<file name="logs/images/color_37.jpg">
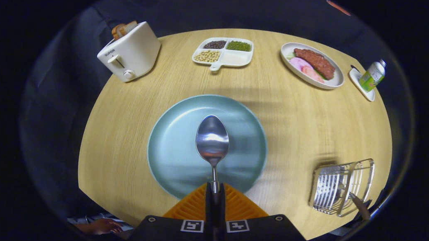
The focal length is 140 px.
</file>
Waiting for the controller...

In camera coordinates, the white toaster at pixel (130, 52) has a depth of 260 millimetres.
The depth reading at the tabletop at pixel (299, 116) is 244 millimetres.
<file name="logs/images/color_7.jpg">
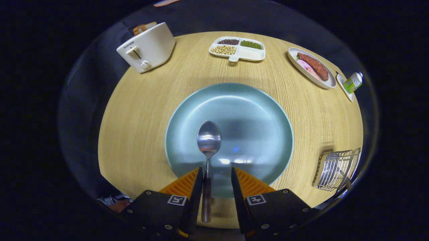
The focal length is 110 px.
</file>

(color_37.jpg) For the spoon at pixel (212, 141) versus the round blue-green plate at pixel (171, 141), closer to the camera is the spoon.
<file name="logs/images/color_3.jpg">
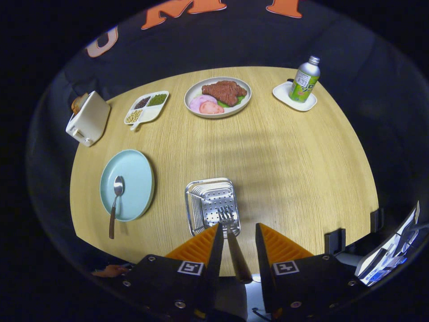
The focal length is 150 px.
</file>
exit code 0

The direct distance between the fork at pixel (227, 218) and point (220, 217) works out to 17 millimetres.
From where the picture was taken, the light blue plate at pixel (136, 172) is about 363 millimetres away.
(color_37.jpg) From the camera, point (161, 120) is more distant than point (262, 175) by 41 millimetres.
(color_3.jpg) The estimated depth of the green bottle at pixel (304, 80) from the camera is 284 millimetres.
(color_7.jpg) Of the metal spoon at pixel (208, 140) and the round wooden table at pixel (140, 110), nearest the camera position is the metal spoon.
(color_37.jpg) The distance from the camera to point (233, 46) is 356 millimetres.
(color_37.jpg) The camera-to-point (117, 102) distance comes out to 343 millimetres.
